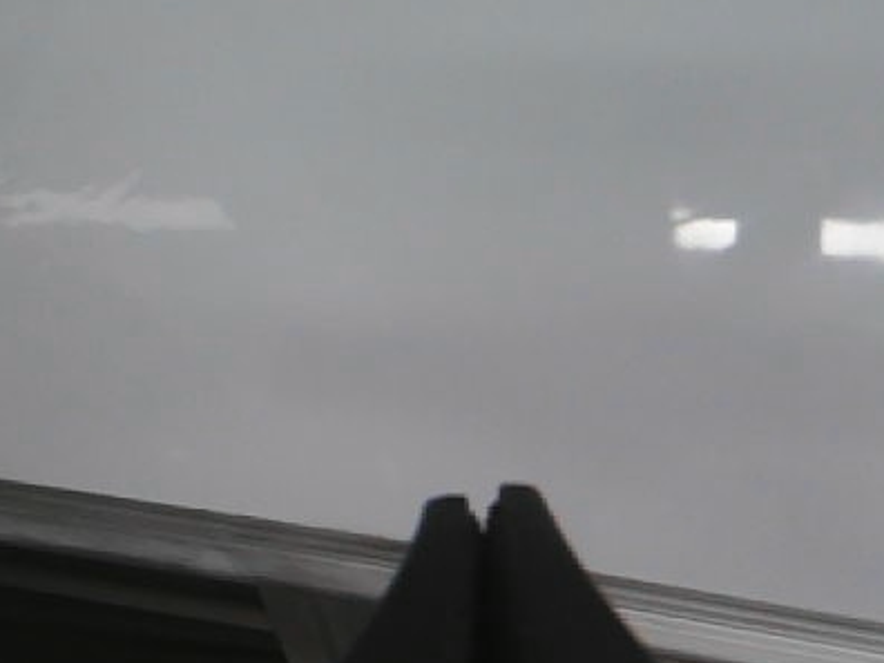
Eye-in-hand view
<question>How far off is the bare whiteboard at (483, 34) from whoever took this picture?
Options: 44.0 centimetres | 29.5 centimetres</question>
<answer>29.5 centimetres</answer>
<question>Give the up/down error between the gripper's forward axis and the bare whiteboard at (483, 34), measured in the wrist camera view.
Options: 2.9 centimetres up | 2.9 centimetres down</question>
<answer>2.9 centimetres up</answer>
